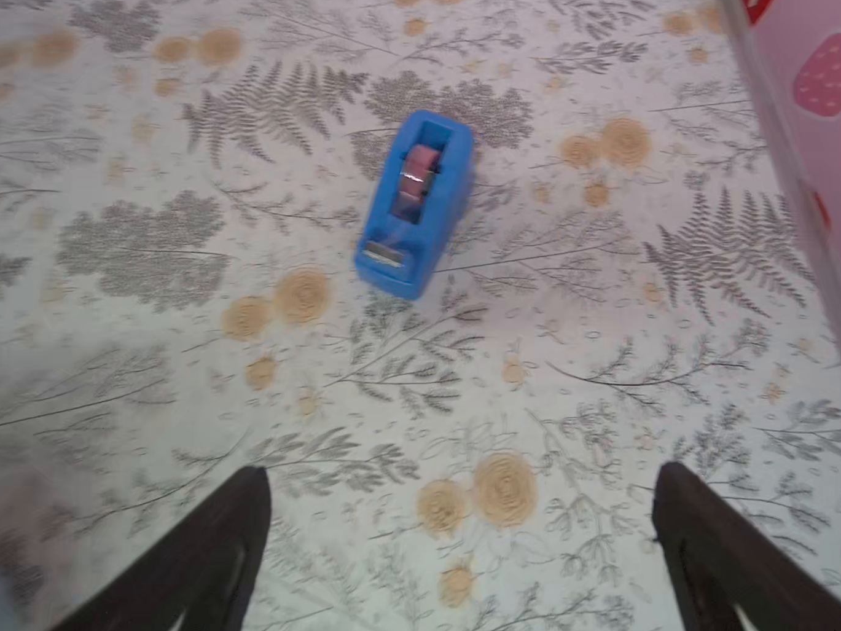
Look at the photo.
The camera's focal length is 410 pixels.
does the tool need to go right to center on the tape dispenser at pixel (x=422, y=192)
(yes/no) no
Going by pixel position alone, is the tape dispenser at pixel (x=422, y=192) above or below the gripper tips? above
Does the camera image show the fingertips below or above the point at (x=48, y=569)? above
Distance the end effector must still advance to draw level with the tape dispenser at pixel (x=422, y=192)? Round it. 20 centimeters
